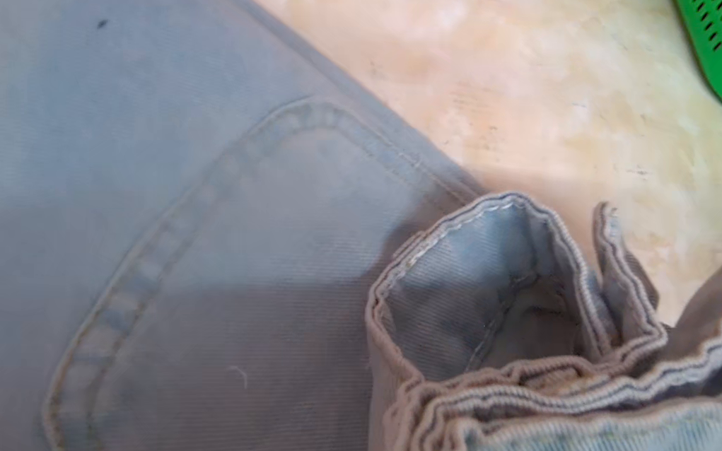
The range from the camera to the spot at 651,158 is 23.6 centimetres.
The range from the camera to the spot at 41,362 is 14.0 centimetres.
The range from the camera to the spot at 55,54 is 17.4 centimetres.
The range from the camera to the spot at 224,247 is 16.2 centimetres.
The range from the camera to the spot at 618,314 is 13.2 centimetres.
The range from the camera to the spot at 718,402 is 9.1 centimetres.
